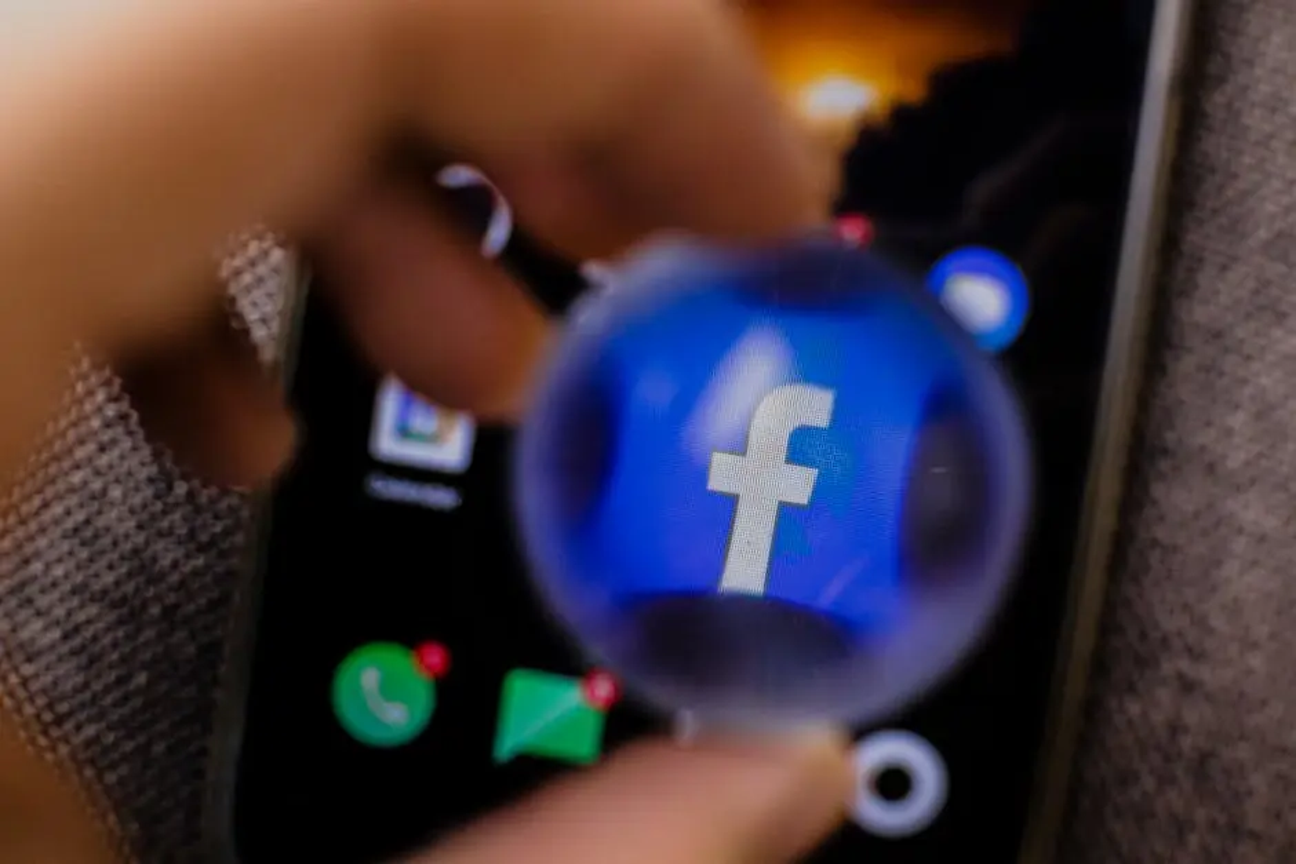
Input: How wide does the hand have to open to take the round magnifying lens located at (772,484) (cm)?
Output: 3.9
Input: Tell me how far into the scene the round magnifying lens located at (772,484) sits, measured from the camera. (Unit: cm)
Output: 16.0
